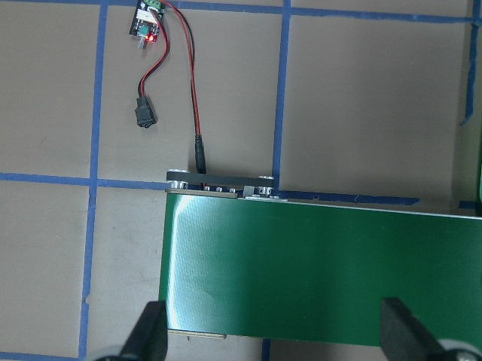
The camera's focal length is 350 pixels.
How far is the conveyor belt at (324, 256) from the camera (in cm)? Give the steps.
Real size ≈ 14.6 cm
Endpoints: (319, 340), (328, 206)
Apparent size = √((328 - 319)² + (340 - 206)²) = 134 px
Depth = focal length · real size / apparent size = 350 · 14.6 / 134 = 38.1 cm
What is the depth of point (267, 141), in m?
0.459
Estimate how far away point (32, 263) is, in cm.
47.1
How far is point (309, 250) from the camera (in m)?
0.376
